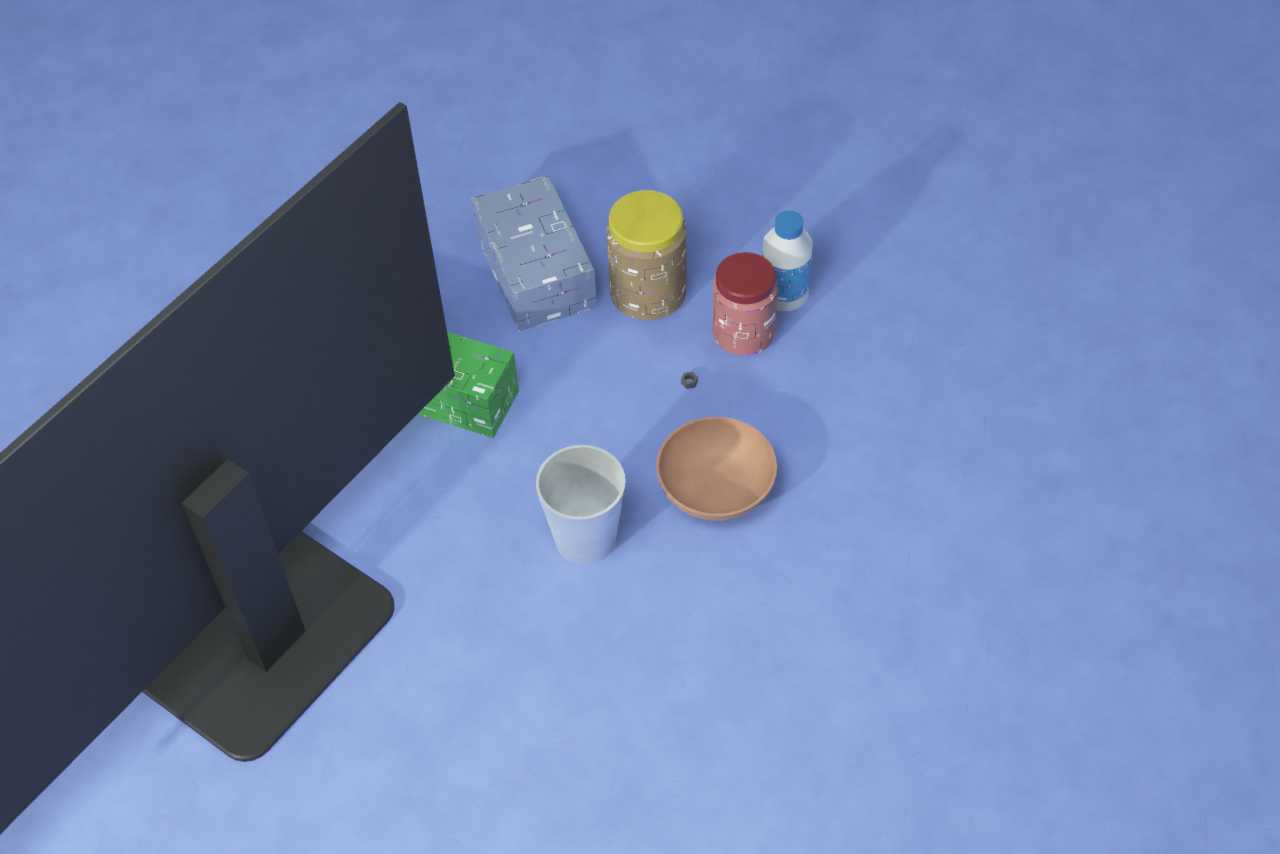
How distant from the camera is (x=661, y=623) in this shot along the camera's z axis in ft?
5.664

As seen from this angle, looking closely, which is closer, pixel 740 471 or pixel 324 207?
pixel 324 207

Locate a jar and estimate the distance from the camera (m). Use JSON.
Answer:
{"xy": [744, 303], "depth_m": 1.842}

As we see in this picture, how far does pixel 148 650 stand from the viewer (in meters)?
1.555

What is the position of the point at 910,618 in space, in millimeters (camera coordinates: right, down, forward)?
(261, 185, 1723)

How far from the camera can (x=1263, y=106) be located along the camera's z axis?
211.5cm

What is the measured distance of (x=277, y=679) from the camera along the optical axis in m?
1.690

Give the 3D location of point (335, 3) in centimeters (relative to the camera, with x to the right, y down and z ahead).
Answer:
(-38.6, -53.7, 226.2)

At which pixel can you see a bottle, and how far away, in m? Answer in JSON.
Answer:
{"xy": [789, 259], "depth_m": 1.883}

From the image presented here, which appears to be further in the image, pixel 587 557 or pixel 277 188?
pixel 277 188

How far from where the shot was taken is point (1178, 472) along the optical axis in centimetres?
181.4

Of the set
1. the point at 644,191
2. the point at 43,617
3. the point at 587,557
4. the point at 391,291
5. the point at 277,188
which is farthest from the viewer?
the point at 277,188

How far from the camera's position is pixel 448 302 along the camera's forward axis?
77.53 inches

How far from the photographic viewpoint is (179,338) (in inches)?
54.18

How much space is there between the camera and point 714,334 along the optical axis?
191.6 cm

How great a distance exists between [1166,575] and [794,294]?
48.8 centimetres

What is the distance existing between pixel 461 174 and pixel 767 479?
0.562 metres

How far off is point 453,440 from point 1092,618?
2.192 feet

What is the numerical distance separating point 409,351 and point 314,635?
0.954 ft
